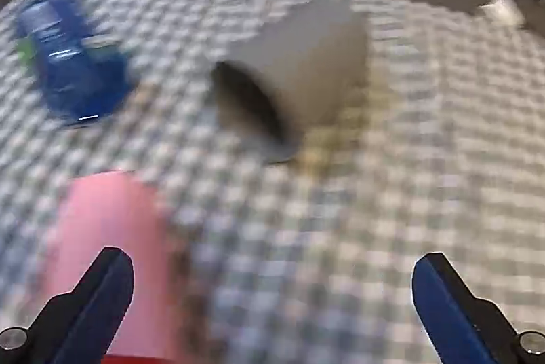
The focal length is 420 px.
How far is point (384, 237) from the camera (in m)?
0.228
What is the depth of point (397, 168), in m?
0.258
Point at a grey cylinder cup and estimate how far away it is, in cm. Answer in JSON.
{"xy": [287, 79], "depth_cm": 21.6}
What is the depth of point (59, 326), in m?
0.073
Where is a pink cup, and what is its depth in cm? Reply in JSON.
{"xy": [106, 208], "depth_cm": 18.4}
